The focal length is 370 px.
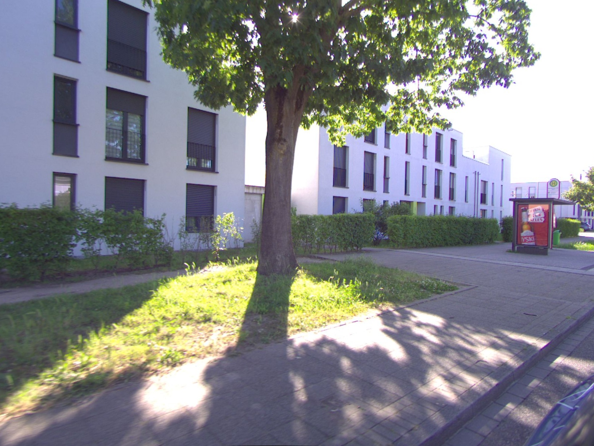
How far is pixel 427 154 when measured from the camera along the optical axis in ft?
95.0

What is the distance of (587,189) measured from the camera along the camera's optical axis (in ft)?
83.2

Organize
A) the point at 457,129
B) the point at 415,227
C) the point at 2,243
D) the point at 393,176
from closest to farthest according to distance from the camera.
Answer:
the point at 2,243
the point at 415,227
the point at 393,176
the point at 457,129

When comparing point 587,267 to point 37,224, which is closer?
point 37,224

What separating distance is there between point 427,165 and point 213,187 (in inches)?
778

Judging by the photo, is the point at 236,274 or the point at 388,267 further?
the point at 388,267

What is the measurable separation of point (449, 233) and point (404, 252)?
21.5ft

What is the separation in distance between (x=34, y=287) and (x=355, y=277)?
5884mm

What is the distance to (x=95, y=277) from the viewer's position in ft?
22.8

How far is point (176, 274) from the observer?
763 cm

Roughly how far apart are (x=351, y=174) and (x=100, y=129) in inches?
546

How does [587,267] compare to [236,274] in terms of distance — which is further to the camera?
[587,267]

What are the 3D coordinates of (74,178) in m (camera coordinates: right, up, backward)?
(-6.99, 1.33, -11.16)

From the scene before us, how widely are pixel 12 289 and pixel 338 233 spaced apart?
974 centimetres

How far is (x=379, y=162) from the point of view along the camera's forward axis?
2392cm

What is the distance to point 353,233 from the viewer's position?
45.3 feet

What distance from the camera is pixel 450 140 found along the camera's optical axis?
31.9 metres

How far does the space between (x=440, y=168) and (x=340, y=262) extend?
83.1 ft

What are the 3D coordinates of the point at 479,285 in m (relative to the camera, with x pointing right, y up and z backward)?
(3.74, -1.24, -7.87)

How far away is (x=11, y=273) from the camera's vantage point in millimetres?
7042

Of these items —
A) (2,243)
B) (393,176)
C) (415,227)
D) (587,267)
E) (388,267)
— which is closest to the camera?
(2,243)

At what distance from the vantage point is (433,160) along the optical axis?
97.1ft

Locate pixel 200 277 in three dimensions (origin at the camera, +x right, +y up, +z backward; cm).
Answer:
(-186, -100, -697)
